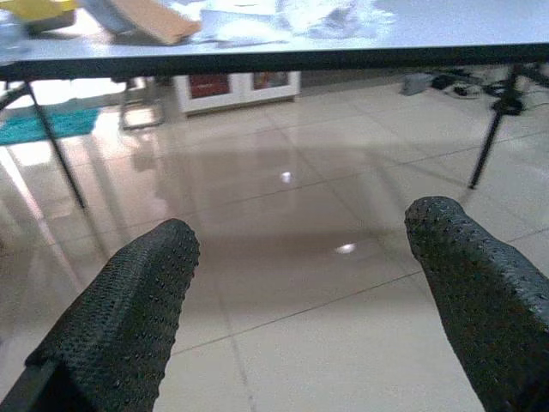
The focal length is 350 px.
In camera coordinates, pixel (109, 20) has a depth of 432mm.
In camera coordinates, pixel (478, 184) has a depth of 1255mm.
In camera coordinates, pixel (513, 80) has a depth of 999mm.
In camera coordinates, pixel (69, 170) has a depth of 1124mm.
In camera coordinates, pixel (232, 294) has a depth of 912mm.
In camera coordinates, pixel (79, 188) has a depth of 1295mm.
